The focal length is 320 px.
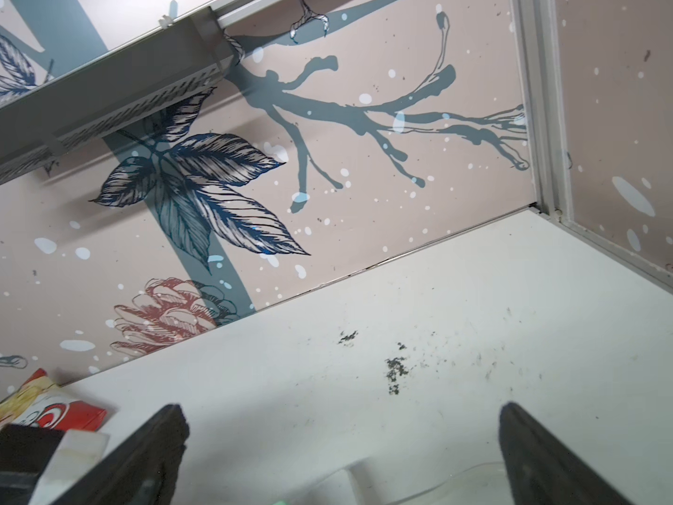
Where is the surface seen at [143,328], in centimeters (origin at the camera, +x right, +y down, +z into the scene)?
(-38.6, 14.1, 64.6)

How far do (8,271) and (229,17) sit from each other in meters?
0.59

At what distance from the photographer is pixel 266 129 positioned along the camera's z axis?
50.7 centimetres

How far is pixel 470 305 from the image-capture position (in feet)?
1.30

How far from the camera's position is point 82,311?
627 mm

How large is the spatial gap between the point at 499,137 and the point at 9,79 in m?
0.76

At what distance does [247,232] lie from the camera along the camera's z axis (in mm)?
576

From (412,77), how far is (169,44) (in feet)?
1.10

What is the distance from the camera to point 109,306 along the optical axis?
626 mm

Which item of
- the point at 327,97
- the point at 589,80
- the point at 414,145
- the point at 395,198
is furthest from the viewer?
the point at 395,198

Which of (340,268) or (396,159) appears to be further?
(340,268)

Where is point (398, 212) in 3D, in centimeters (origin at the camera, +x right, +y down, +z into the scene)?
(11.2, -6.9, 56.5)

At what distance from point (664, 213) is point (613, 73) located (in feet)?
0.52

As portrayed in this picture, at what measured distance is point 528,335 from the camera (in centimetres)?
33.2

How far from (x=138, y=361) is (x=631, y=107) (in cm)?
81.7

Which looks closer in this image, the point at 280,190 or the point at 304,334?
the point at 304,334

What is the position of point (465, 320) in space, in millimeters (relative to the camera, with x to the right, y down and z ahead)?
(156, 76, 382)

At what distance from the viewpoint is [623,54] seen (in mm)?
322

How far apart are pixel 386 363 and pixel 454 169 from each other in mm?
333

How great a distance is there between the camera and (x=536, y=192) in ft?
1.80

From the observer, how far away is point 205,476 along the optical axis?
1.140ft

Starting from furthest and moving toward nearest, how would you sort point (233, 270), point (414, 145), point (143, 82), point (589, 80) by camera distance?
1. point (233, 270)
2. point (414, 145)
3. point (589, 80)
4. point (143, 82)
